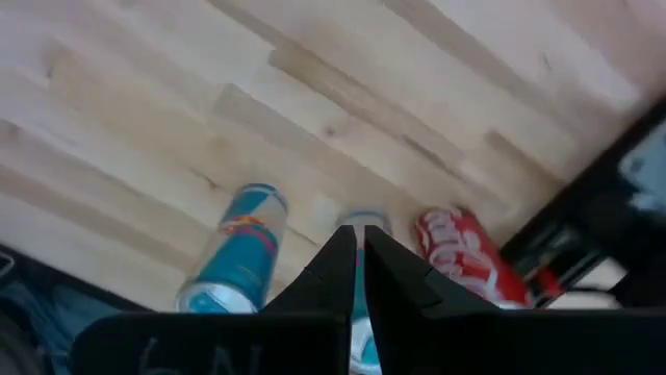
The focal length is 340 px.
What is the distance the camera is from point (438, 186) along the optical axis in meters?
0.306

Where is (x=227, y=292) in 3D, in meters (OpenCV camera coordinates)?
(-0.059, 0.062, 0.193)

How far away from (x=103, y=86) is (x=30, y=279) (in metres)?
0.239

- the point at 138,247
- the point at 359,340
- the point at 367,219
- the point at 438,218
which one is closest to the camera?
the point at 359,340

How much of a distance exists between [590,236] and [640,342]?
1.086 ft

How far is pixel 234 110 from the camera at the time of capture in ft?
0.918

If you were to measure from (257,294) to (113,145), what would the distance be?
0.198 metres

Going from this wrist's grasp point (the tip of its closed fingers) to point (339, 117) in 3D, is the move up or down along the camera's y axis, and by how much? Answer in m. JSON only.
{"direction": "up", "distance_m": 0.074}

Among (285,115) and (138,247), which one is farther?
(138,247)

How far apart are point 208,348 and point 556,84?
0.313m

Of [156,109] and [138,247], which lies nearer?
[156,109]

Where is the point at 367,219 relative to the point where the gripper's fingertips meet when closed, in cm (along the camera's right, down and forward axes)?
(2.5, 1.4, 21.0)

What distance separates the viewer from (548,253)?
310mm

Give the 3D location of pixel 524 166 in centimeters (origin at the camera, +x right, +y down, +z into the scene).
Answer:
(17.1, -1.6, 29.5)

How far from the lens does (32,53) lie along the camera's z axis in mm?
263

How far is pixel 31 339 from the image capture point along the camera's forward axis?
39.7cm

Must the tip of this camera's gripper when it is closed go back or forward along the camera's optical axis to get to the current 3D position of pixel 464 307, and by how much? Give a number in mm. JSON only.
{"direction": "back", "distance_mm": 51}

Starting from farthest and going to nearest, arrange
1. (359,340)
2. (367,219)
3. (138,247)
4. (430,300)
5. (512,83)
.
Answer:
(138,247) → (367,219) → (512,83) → (359,340) → (430,300)

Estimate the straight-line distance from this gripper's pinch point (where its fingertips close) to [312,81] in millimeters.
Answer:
190

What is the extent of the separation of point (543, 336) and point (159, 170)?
324mm

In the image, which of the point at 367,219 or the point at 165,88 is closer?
the point at 165,88

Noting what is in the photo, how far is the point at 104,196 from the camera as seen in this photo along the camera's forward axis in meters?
0.318

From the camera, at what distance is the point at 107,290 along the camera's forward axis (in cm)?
37.0

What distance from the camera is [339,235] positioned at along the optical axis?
0.094m

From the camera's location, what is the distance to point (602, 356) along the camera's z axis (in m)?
0.037

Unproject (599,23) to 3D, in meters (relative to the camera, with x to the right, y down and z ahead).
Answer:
(0.197, -0.118, 0.244)

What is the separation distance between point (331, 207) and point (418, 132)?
10.4 centimetres
